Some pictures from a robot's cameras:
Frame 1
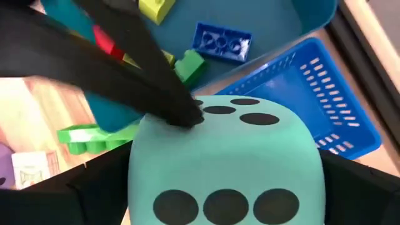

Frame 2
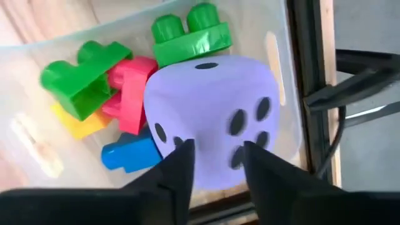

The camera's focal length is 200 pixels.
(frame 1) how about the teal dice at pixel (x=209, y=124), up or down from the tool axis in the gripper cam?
Up
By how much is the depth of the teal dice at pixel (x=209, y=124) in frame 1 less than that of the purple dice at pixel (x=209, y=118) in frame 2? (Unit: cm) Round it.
3 centimeters
